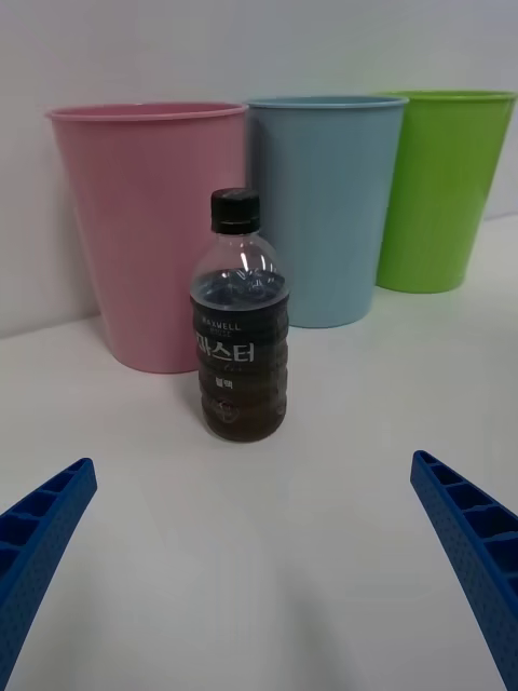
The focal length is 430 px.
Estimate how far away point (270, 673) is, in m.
0.194
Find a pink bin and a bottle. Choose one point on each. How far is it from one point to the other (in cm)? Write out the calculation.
Pink bin: at (140, 227), depth ≈ 32.9 cm
Bottle: at (240, 322), depth ≈ 27.0 cm
Difference in the image plane ≈ 11.1 cm
Depth difference = 32.9 - 27.0 = 5.9 cm
Total distance = √(difference in the image plane² + depth difference²) = √(11.1² + 5.9²) = 12.6 cm
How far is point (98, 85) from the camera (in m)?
0.399
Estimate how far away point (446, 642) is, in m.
0.201
